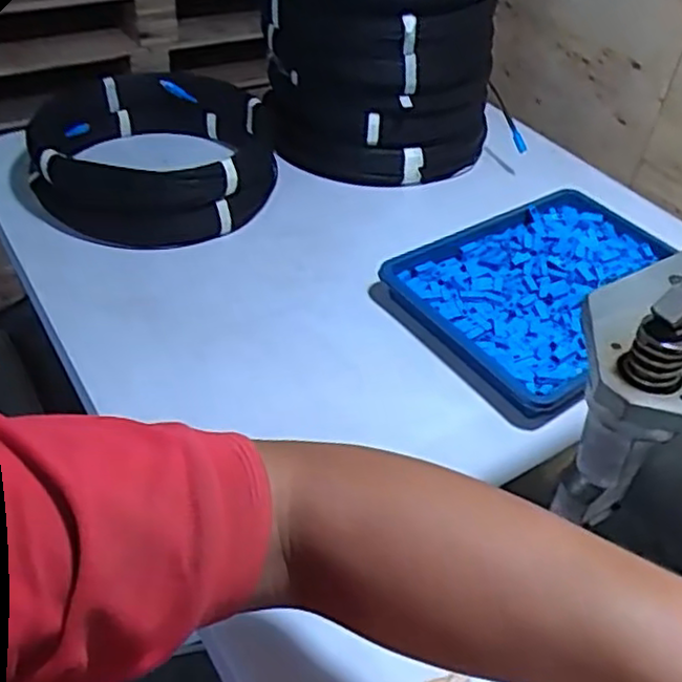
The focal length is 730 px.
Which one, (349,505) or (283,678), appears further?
(283,678)

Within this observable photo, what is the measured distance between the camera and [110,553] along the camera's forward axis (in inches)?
11.17

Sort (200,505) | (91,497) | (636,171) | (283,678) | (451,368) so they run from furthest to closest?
(636,171)
(451,368)
(283,678)
(200,505)
(91,497)

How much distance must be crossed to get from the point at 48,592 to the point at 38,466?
47mm

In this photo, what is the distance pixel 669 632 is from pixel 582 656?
33mm

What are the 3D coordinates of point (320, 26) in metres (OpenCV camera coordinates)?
(-0.023, -0.350, 0.810)

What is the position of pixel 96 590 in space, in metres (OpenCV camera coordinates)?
(-0.094, 0.095, 0.279)

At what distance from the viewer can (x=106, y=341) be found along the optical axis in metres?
0.726

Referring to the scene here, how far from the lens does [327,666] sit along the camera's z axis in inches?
18.92

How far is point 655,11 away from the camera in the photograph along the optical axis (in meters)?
0.981

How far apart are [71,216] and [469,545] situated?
2.120 ft

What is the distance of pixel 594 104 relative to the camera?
3.565ft

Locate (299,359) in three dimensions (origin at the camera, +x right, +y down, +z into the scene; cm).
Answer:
(-4.1, 1.8, 72.8)

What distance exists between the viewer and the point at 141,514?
29.5 cm

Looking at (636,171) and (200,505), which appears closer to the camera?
(200,505)

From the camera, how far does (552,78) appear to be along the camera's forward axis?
1141mm

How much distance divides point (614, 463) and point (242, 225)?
52.4cm

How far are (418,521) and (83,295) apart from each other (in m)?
0.523

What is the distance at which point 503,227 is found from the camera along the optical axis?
0.837m

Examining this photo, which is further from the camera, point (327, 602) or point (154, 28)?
point (154, 28)

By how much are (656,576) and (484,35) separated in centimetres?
74.2

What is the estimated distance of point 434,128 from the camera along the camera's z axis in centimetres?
90.6

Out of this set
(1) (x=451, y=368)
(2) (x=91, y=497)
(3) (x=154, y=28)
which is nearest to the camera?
(2) (x=91, y=497)
